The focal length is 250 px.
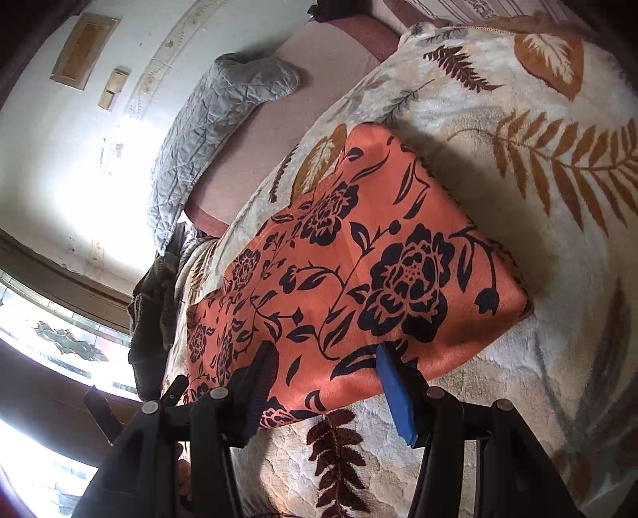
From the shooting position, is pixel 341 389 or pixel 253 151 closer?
pixel 341 389

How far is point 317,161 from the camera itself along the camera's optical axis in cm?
37.1

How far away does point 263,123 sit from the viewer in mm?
494

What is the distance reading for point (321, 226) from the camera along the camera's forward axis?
22.3 centimetres

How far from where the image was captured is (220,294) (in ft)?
1.317

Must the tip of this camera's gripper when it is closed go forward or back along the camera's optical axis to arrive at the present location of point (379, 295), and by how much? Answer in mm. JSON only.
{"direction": "forward", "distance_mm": 21}

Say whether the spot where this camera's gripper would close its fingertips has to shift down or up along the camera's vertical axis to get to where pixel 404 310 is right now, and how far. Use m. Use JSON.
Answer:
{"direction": "up", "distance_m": 0.019}

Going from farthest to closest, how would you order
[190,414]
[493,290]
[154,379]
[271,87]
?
1. [154,379]
2. [271,87]
3. [493,290]
4. [190,414]

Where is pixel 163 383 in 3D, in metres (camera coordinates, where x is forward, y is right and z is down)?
(0.630, -0.526, 0.336)

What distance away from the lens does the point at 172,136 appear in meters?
0.560

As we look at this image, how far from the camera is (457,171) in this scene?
157mm

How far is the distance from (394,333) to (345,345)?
3.4 cm

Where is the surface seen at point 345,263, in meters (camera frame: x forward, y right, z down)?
(0.194, 0.017, -0.014)

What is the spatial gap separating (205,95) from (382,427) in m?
0.704

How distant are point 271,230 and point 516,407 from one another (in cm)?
32.4

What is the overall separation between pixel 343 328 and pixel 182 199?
626 millimetres

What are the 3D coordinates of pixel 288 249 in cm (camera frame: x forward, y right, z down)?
(26.1, -3.7, -3.4)

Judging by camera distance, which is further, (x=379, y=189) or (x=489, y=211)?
(x=379, y=189)

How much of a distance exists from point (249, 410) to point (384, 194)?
170 millimetres

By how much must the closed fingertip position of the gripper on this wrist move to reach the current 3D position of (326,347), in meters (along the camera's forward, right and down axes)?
(0.032, 0.001, 0.008)

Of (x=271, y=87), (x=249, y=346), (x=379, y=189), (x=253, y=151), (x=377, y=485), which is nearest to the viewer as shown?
(x=377, y=485)

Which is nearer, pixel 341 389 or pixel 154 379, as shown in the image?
pixel 341 389

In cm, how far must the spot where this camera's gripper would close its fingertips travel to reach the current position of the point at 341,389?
3.5

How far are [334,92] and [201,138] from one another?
1.090ft

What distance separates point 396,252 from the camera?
15.7cm

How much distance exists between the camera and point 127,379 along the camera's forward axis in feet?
2.957

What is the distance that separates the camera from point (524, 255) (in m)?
0.105
